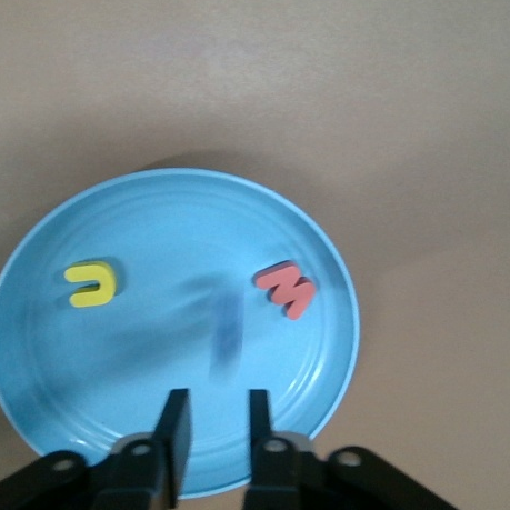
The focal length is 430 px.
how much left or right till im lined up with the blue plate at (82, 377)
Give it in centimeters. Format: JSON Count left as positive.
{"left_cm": 8.4}
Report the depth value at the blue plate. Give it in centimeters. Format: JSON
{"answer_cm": 24.9}
